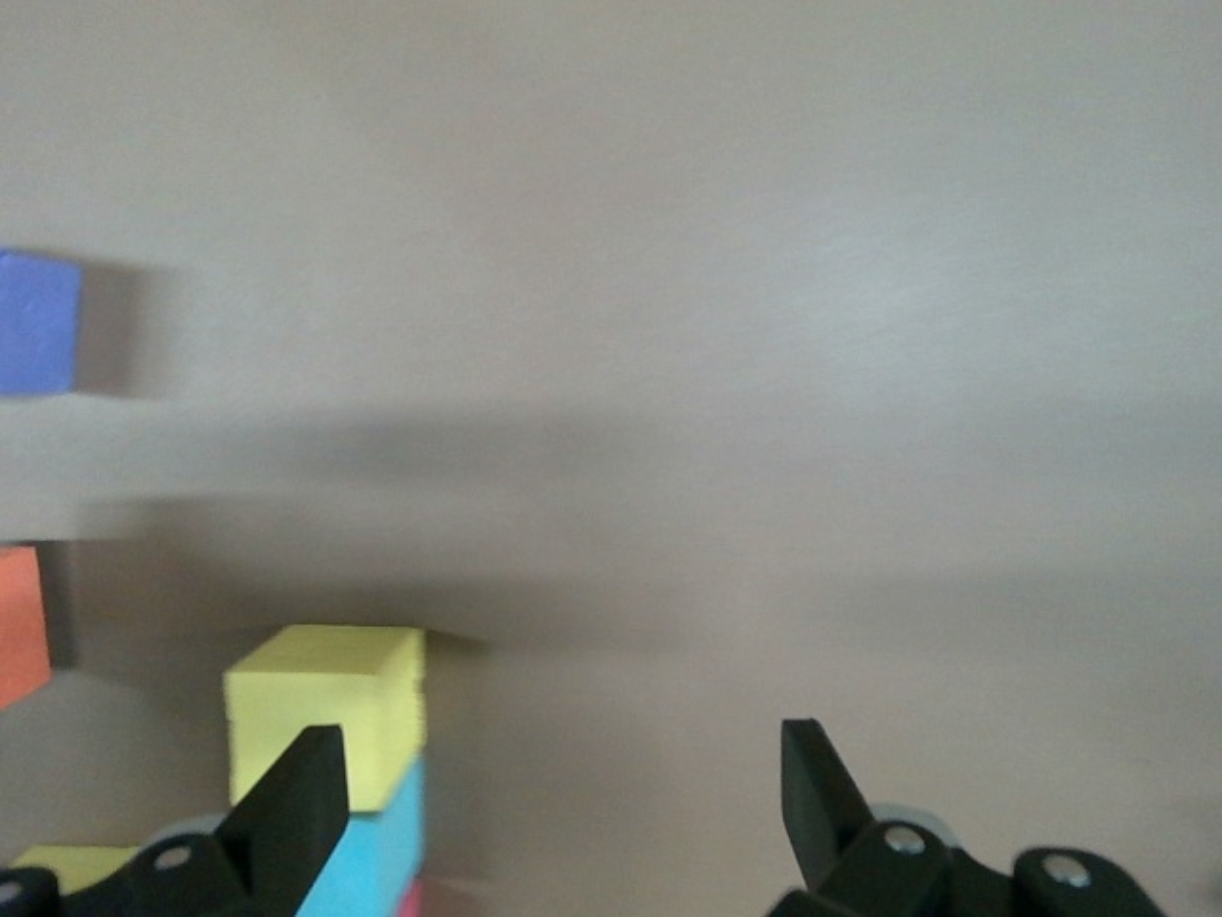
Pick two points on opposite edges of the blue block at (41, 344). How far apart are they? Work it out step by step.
Real size: about 5.9 cm
Endpoints: (41, 258), (41, 394)
Apparent size = 394 - 258 = 136 px
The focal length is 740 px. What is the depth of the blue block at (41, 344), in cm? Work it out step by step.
Depth = focal length * real size / apparent size = 740 * 5.9 / 136 = 32.1 cm
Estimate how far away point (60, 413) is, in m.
0.342
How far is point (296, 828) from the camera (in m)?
0.125
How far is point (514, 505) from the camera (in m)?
0.339
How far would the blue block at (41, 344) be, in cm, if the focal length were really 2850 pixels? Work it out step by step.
Depth = focal length * real size / apparent size = 2850 * 5.9 / 136 = 123.6 cm
